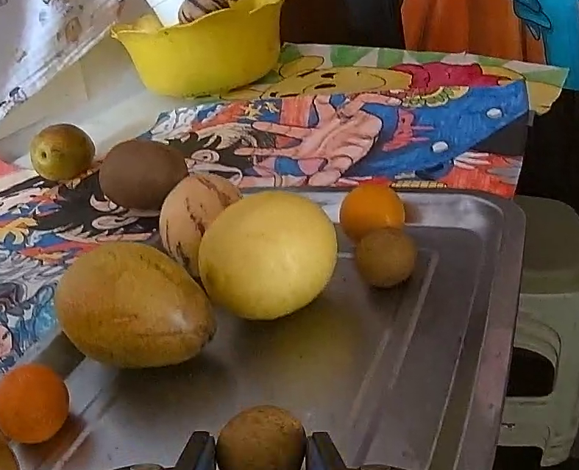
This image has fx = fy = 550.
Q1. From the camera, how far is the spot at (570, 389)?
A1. Approximately 73.7 centimeters.

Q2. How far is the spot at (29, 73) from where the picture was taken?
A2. 53.6 centimeters from the camera.

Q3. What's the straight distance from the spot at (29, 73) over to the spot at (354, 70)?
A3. That's roughly 36.1 centimeters.

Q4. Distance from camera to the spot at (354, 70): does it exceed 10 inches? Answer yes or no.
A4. Yes

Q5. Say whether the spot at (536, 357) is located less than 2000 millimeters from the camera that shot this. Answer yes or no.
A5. Yes

